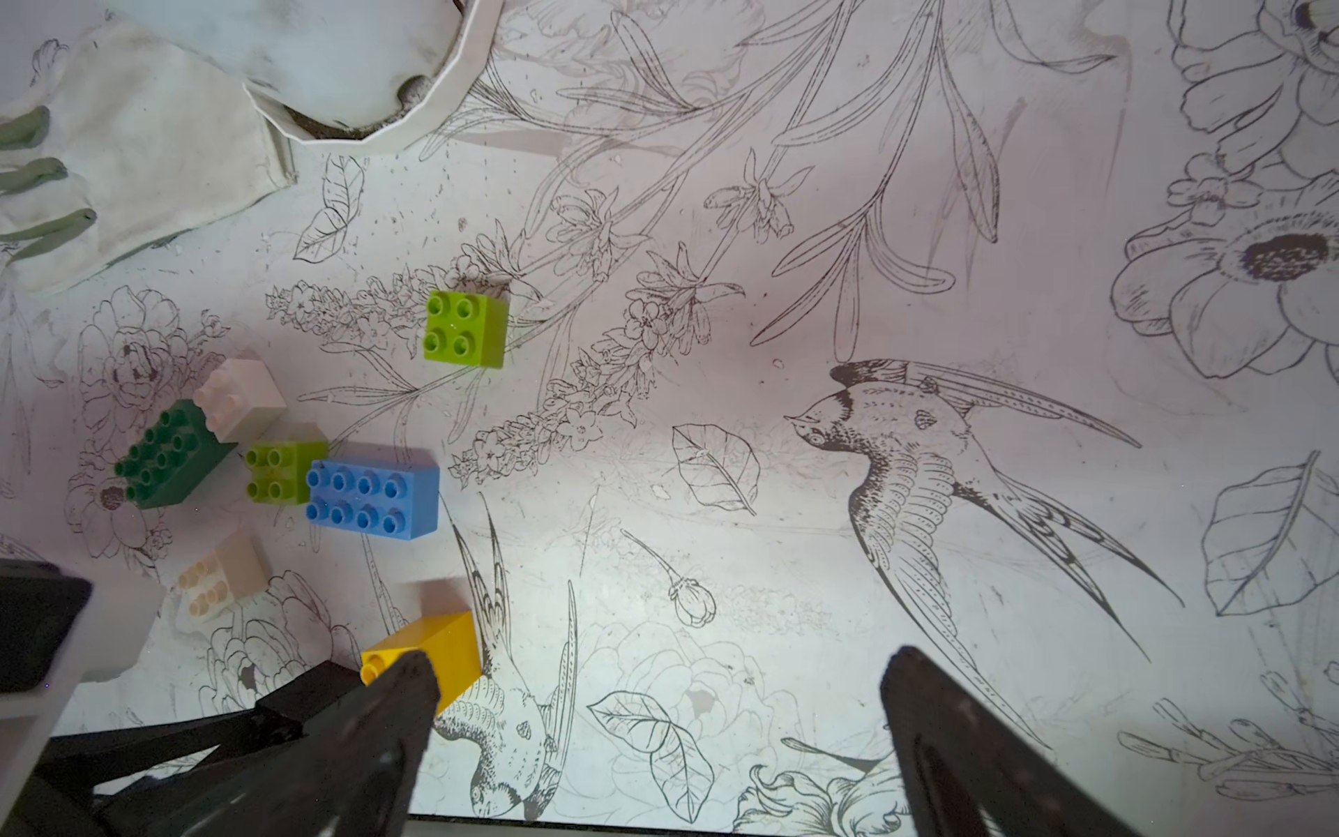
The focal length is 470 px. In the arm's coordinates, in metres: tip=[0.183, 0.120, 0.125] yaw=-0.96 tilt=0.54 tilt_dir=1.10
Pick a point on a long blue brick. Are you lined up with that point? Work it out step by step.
Long blue brick: pixel (369, 498)
Spot straight below the gripper: (734, 534)
Gap right in the image: about -0.178 m
Gap up in the image: about 0.010 m
Image right, in the arm's axes = (cos(yaw), sin(yaw)) = (cos(-0.96), sin(-0.96)) = (0.574, -0.819)
Image up, in the arm's axes = (-sin(yaw), cos(yaw)) = (0.819, 0.574)
Move = gap right * image right + gap up * image up = -0.178 * (0.574, -0.819) + 0.010 * (0.819, 0.574) = (-0.094, 0.152) m
Goal = tip + move = (0.183, 0.120) + (-0.094, 0.152) = (0.089, 0.272) m
Length of the move = sqrt((-0.094)^2 + 0.152^2) = 0.179 m
Lined up (within 0.02 m)? 0.179 >= 0.02, so no
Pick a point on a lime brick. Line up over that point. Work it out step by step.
Lime brick: pixel (467, 318)
Spot straight below the gripper: (734, 534)
Gap right in the image: about -0.119 m
Gap up in the image: about 0.090 m
Image right, in the arm's axes = (cos(yaw), sin(yaw)) = (cos(-0.96), sin(-0.96)) = (0.574, -0.819)
Image up, in the arm's axes = (-sin(yaw), cos(yaw)) = (0.819, 0.574)
Move = gap right * image right + gap up * image up = -0.119 * (0.574, -0.819) + 0.090 * (0.819, 0.574) = (0.005, 0.149) m
Goal = tip + move = (0.183, 0.120) + (0.005, 0.149) = (0.188, 0.269) m
Length of the move = sqrt(0.005^2 + 0.149^2) = 0.149 m
Lined up to begin with (within 0.02 m)? 0.149 >= 0.02, so no
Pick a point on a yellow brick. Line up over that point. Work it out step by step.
Yellow brick: pixel (439, 635)
Spot straight below the gripper: (734, 534)
Gap right in the image: about -0.135 m
Gap up in the image: about -0.048 m
Image right, in the arm's axes = (cos(yaw), sin(yaw)) = (cos(-0.96), sin(-0.96)) = (0.574, -0.819)
Image up, in the arm's axes = (-sin(yaw), cos(yaw)) = (0.819, 0.574)
Move = gap right * image right + gap up * image up = -0.135 * (0.574, -0.819) + (-0.048) * (0.819, 0.574) = (-0.117, 0.083) m
Goal = tip + move = (0.183, 0.120) + (-0.117, 0.083) = (0.066, 0.203) m
Length of the move = sqrt((-0.117)^2 + 0.083^2) = 0.143 m
Lined up to begin with (within 0.02 m)? 0.143 >= 0.02, so no
